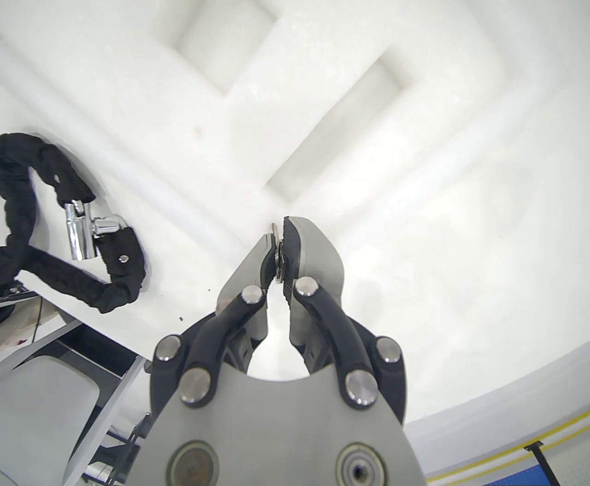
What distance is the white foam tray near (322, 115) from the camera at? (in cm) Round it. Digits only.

14

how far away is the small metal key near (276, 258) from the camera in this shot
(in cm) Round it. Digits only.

12

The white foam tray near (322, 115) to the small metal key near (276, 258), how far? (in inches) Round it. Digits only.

4

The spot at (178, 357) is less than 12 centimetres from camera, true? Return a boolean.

true

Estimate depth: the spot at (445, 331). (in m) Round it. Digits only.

0.24

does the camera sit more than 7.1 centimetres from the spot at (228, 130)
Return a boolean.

true

